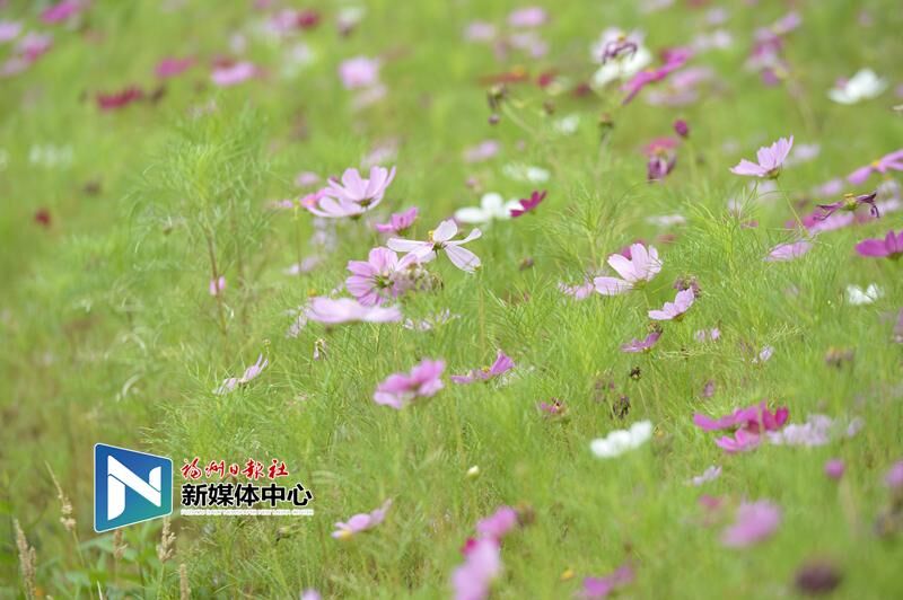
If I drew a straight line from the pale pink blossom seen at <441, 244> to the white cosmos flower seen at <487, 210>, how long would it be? It's about 28.8cm.
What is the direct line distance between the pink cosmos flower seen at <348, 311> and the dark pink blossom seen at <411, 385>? Estimated: 7.0cm.
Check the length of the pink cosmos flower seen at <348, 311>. 6.5cm end to end.
